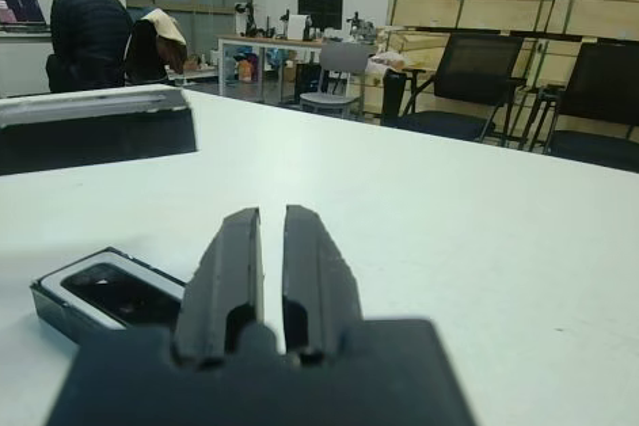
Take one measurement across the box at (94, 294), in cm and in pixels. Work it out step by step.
Real span ≈ 7.3 cm
Opposite edges: (36, 305), (179, 279)
Apparent span = sqrt((179 - 36)^2 + (305 - 279)^2) = 145 px
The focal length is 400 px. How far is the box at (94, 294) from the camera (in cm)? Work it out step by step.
Depth = focal length * real span / apparent span = 400 * 7.3 / 145 = 20.1 cm
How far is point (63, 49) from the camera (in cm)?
219.2
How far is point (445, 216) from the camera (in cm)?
36.0
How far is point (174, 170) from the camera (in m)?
0.432
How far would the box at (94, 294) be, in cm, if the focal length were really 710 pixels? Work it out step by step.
Depth = focal length * real span / apparent span = 710 * 7.3 / 145 = 35.7 cm
